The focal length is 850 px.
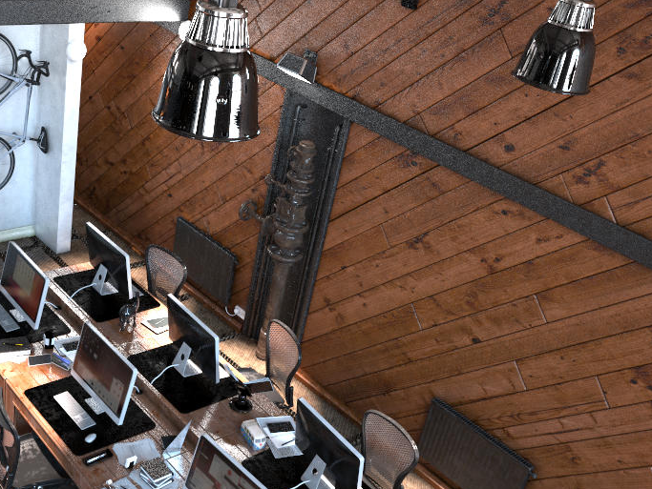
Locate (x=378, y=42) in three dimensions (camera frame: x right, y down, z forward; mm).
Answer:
(425, -1656, 7037)

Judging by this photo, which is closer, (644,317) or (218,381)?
(644,317)

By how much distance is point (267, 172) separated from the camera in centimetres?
829

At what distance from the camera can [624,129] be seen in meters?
5.76

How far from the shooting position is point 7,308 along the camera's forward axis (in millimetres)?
7242

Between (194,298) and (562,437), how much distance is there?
4.48 metres

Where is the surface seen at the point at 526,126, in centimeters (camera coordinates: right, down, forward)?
(144, -85, 625)

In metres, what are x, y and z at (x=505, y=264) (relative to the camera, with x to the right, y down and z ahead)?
(1.37, 0.16, 6.59)

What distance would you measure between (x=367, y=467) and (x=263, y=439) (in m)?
0.94

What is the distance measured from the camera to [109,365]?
6.14 metres

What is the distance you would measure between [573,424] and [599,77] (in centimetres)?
255

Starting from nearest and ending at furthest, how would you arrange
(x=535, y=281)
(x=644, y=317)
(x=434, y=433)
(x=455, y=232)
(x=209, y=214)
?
(x=644, y=317), (x=535, y=281), (x=455, y=232), (x=434, y=433), (x=209, y=214)

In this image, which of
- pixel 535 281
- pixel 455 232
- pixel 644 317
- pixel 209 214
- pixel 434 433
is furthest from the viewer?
pixel 209 214

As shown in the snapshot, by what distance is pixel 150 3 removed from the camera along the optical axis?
8280 millimetres

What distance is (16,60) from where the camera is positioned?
28.4 ft

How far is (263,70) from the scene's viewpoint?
26.2ft

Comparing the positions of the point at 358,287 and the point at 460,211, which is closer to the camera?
the point at 460,211

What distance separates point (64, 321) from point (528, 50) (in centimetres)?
452

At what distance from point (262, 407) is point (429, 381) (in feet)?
5.03

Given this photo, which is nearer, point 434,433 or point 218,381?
point 218,381

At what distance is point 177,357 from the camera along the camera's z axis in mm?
6930

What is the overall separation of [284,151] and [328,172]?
599 mm

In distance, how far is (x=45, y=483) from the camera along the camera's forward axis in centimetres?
585
